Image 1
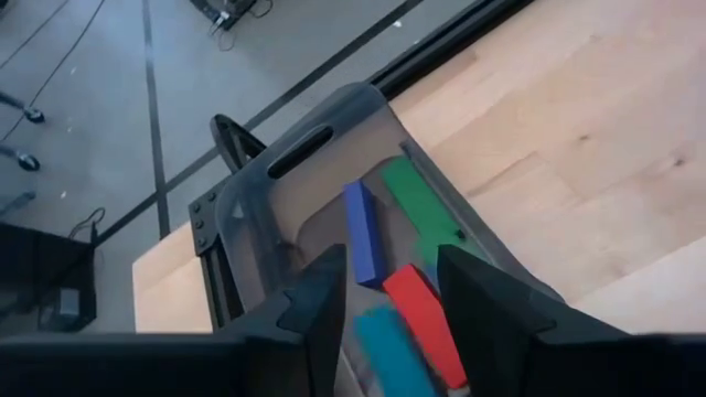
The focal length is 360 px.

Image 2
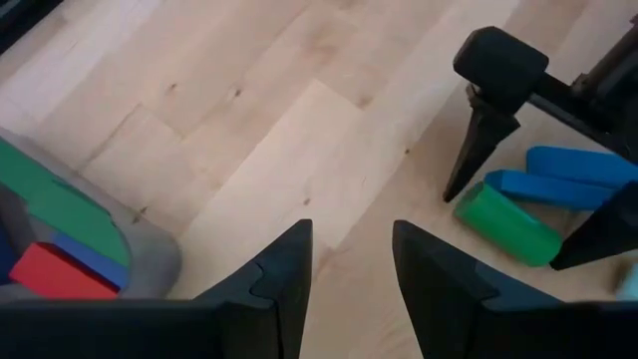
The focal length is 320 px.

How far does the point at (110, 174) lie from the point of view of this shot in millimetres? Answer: 237
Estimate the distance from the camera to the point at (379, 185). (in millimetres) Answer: 240
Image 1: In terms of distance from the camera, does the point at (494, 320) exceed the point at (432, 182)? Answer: no
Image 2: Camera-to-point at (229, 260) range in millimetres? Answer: 226
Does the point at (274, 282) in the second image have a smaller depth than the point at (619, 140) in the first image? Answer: yes
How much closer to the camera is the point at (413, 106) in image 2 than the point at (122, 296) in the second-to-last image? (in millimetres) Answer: 1485
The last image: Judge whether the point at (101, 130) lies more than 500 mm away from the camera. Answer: no
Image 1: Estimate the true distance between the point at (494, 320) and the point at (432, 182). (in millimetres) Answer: 183
